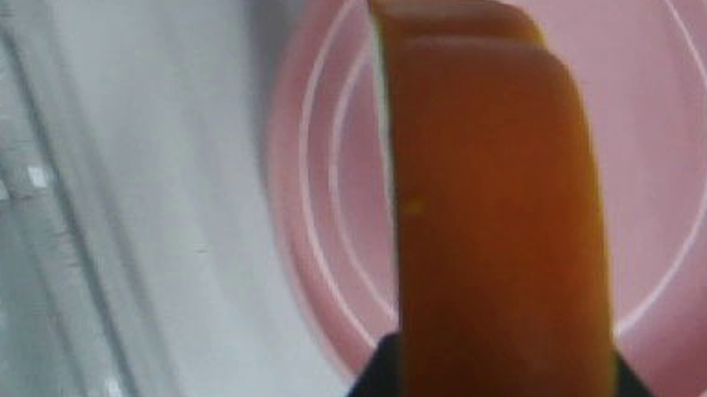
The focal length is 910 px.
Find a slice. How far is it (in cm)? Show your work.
Pixel: (508, 372)
Edge pixels: (402, 315), (608, 301)
Apparent size = √((608 − 402)² + (315 − 301)²) = 206 px
Actual size ≈ 1.8 cm
Depth = focal length × actual size / apparent size = 910 × 1.8 / 206 = 8.0 cm
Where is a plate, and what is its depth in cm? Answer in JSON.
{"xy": [667, 13], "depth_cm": 34.5}
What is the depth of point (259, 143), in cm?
29.6
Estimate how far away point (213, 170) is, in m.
0.291
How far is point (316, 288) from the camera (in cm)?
28.8
